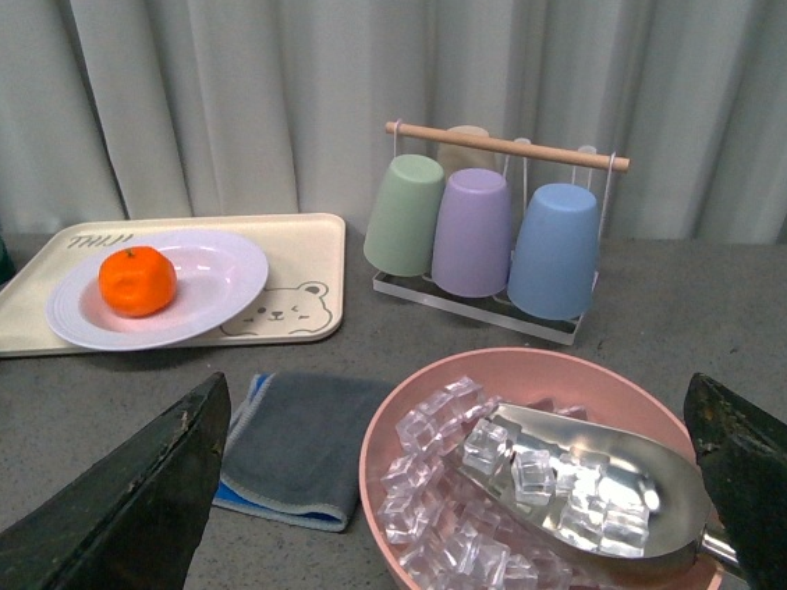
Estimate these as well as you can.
The hand-frame displacement from the fingertips to the metal scoop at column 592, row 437 is 10.9 cm to the right, 19.3 cm down and 16.4 cm forward.
The lateral shift required before the jaws line up with the pink bowl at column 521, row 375 is 7.8 cm to the right.
Projected onto the approach axis, the distance from the fingertips to the pink bowl comes to 22.8 cm.
